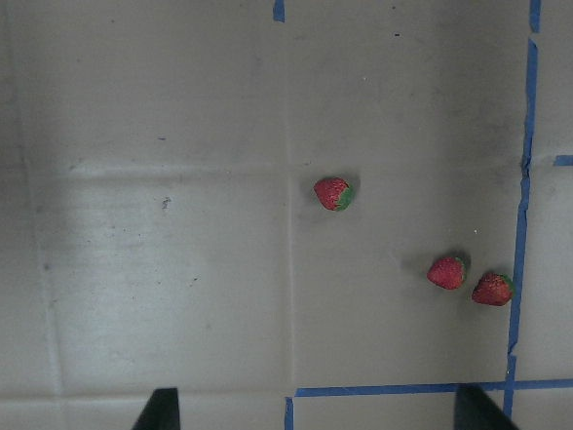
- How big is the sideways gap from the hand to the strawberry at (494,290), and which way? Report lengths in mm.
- Best guess: 198 mm right.
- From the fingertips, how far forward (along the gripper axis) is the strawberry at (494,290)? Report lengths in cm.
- The strawberry at (494,290) is 29.0 cm ahead.
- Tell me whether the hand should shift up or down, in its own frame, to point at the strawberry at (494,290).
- It's down.
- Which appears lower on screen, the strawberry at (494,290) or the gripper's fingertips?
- The gripper's fingertips are lower in the camera image.
